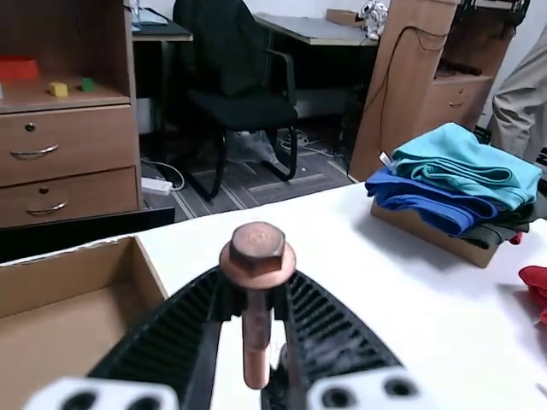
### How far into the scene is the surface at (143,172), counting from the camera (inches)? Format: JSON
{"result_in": 75.0}

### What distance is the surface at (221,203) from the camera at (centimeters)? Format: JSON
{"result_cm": 179.6}

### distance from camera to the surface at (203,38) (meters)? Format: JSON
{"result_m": 1.699}

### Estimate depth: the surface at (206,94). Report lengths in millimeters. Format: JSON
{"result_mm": 1809}

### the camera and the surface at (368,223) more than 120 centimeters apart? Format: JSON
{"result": false}

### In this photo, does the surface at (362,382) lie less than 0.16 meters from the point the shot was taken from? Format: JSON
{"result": true}

